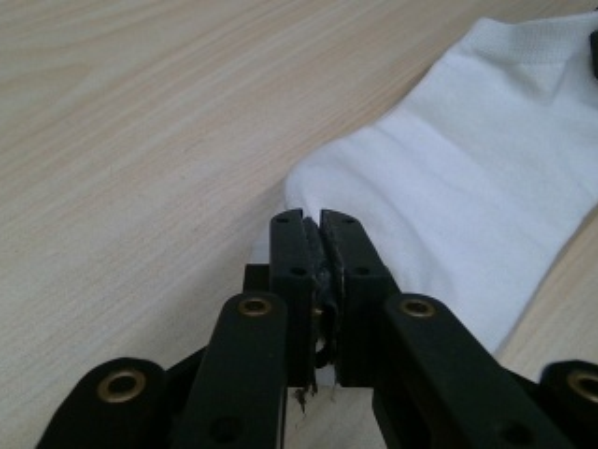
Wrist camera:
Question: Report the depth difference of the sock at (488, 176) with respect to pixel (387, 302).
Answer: 9 cm.

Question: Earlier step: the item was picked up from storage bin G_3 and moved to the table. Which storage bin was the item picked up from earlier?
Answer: It was picked up from storage bin G_3.

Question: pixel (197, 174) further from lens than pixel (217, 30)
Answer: No

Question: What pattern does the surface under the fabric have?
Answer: It has a light wood-grain pattern with fine streaks.

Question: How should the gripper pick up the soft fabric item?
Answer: Pinch a fold of the fabric gently and lift slowly.

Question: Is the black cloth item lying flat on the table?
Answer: The cloth item lying on the table is white, not black.

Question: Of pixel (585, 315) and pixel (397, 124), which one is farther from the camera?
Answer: Pixel (397, 124) sits farther back.

